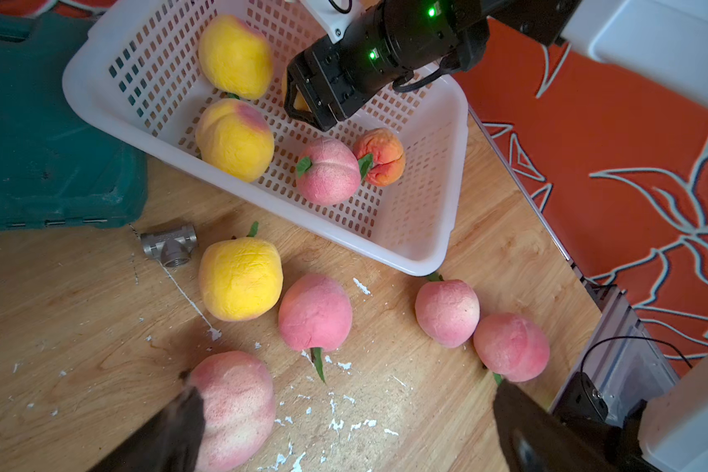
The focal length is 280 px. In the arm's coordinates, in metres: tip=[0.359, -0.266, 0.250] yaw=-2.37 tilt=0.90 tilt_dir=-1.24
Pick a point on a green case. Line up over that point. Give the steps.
Green case: at (29, 169)
Spot straight below the gripper: (244, 363)
Gap right in the picture ≈ -0.180 m
Gap up in the picture ≈ 0.143 m
Picture right, in the arm's axes = (cos(yaw), sin(yaw)) = (cos(-2.37), sin(-2.37)) = (-0.717, -0.697)
Picture up, in the arm's axes = (-sin(yaw), cos(yaw)) = (0.697, -0.717)
Move = gap right · picture right + gap up · picture up = -0.180 · (-0.717, -0.697) + 0.143 · (0.697, -0.717) = (0.229, 0.023) m
Goal = tip + move = (0.359, -0.266) + (0.229, 0.023) = (0.588, -0.243) m
Distance to move = √(0.229² + 0.023²) = 0.230 m
Lined up already (within 0.02 m)? 0.230 ≥ 0.02, so no
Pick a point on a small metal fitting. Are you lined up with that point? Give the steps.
Small metal fitting: at (167, 247)
Spot straight below the gripper: (244, 363)
Gap right in the picture ≈ -0.076 m
Gap up in the picture ≈ 0.101 m
Picture right, in the arm's axes = (cos(yaw), sin(yaw)) = (cos(-2.37), sin(-2.37)) = (-0.717, -0.697)
Picture up, in the arm's axes = (-sin(yaw), cos(yaw)) = (0.697, -0.717)
Move = gap right · picture right + gap up · picture up = -0.076 · (-0.717, -0.697) + 0.101 · (0.697, -0.717) = (0.125, -0.019) m
Goal = tip + move = (0.359, -0.266) + (0.125, -0.019) = (0.484, -0.285) m
Distance to move = √(0.125² + (-0.019)²) = 0.126 m
Lined up (within 0.02 m)? 0.126 ≥ 0.02, so no
